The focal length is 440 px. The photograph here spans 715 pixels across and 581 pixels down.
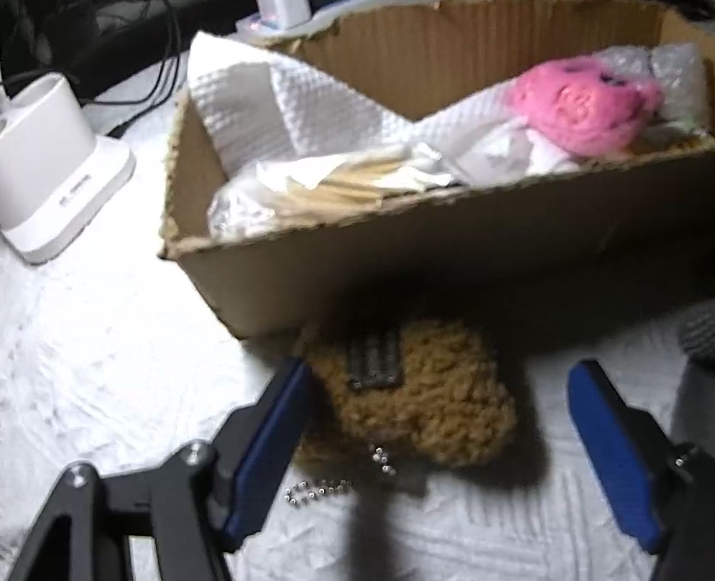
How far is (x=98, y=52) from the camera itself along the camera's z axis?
28.7 cm

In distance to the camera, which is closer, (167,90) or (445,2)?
(445,2)

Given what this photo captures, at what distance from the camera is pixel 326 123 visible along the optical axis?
0.176 metres

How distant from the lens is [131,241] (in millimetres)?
215

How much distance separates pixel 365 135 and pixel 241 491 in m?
0.160

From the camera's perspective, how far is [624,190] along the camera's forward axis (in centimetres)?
11.5

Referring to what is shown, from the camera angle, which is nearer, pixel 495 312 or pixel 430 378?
pixel 430 378

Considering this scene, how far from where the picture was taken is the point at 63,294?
0.202 metres

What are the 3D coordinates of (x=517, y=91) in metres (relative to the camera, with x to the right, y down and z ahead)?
(0.074, -0.096, 0.185)

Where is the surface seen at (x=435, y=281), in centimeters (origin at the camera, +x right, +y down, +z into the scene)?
(2.6, -0.3, 14.8)

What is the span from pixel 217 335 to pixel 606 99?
181 millimetres

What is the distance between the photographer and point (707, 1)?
0.967ft

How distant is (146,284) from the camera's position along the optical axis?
0.643 ft

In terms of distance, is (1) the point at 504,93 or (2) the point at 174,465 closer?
(2) the point at 174,465

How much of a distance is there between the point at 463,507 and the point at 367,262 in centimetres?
8.2

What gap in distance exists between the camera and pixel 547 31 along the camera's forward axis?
0.188m

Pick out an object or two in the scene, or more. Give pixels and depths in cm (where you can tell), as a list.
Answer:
- small ball chain (326, 488)
- white quilted cloth (81, 366): 17.4 cm
- cardboard box (441, 251): 12.9 cm
- tan fuzzy pouch (418, 401): 11.8 cm

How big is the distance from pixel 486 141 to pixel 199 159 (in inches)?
4.59
